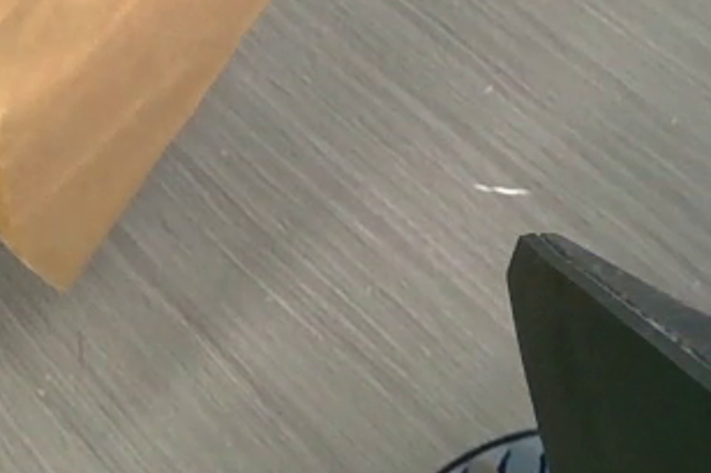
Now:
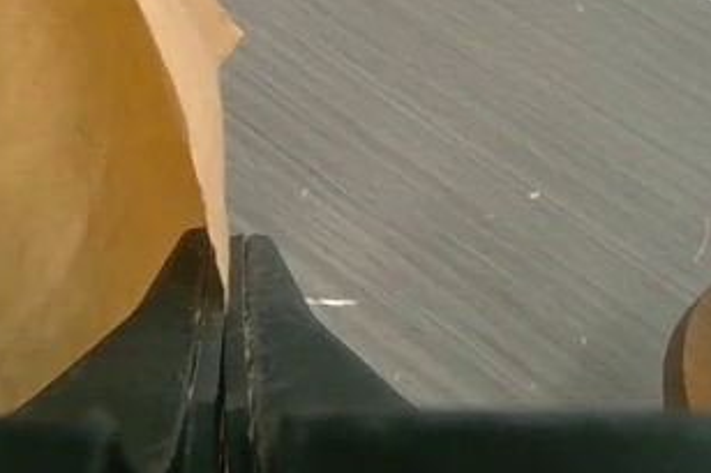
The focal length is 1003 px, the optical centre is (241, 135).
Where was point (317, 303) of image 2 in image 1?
[490, 190]
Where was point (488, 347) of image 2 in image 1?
[656, 244]
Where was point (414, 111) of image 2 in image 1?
[607, 17]
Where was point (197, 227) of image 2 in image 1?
moved
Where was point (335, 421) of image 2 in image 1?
on the gripper
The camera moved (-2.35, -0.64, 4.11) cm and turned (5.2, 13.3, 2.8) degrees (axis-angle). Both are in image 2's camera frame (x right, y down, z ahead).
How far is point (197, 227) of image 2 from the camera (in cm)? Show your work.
Same point in image 1: it moved, so can't triangulate
Estimated depth ≈ 12.7 cm
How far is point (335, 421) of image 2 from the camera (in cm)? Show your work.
Same point in image 1: it moves with the camera, so can't triangulate
Estimated depth ≈ 3.4 cm
